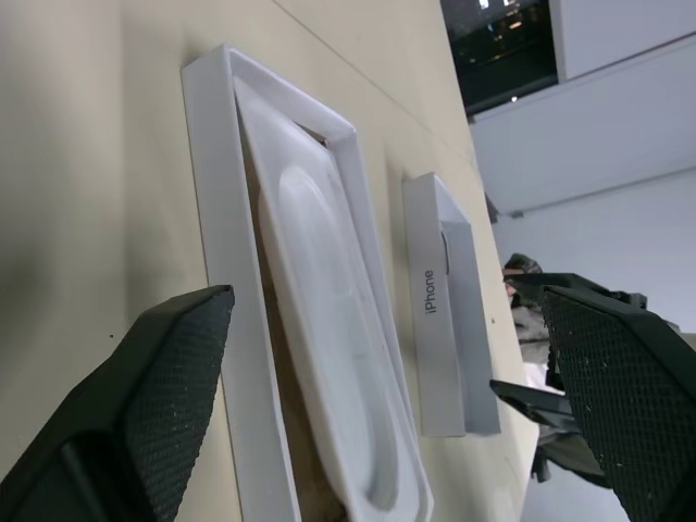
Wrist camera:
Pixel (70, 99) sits 4.6in from the camera.
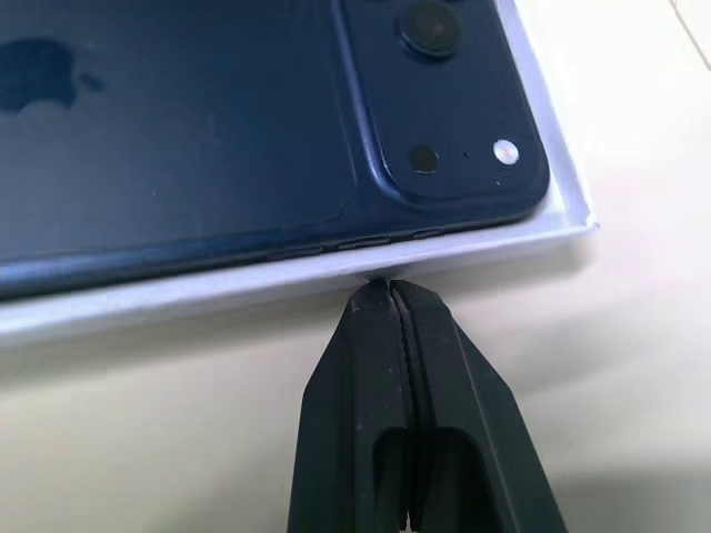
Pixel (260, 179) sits 3.4in from the camera.
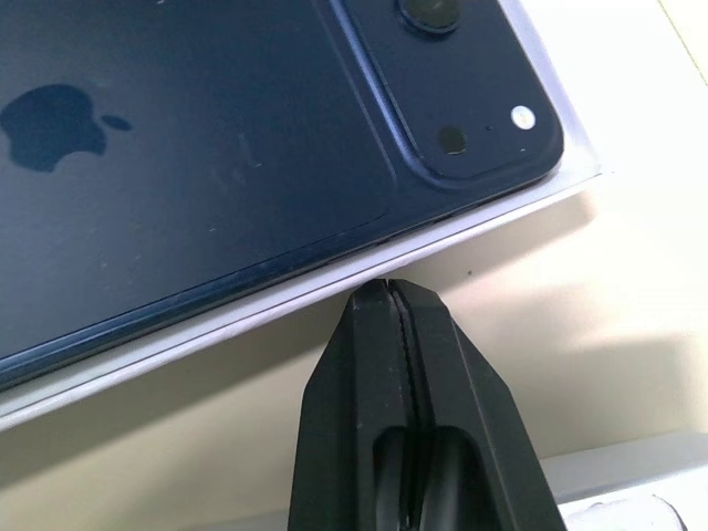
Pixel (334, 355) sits 2.8in from the camera.
